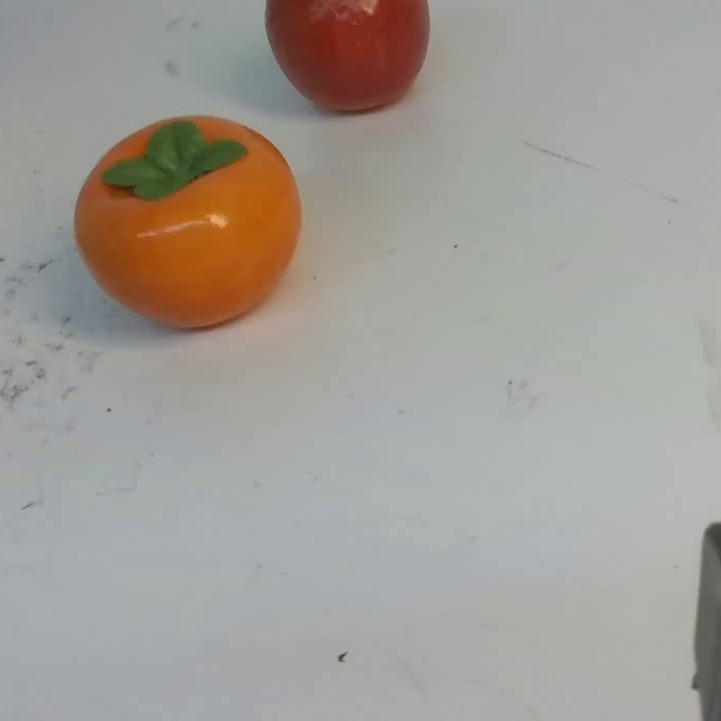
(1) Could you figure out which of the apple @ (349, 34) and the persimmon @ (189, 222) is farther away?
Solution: Farther: the apple
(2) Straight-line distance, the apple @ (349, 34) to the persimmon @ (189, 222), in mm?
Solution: 161 mm
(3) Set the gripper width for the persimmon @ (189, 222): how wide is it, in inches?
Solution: Somewhere near 3.2 in.
